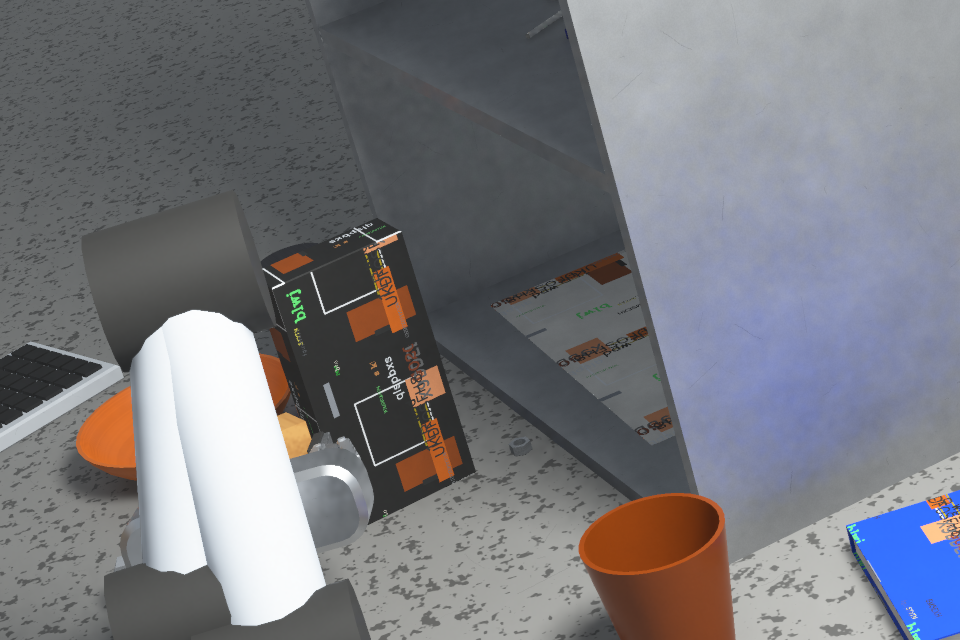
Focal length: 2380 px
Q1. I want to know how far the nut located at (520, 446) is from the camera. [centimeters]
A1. approximately 155 cm

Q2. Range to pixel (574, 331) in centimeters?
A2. approximately 168 cm

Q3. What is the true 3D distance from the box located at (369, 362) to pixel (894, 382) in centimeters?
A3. approximately 33 cm

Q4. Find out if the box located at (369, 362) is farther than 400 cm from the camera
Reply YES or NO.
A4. NO

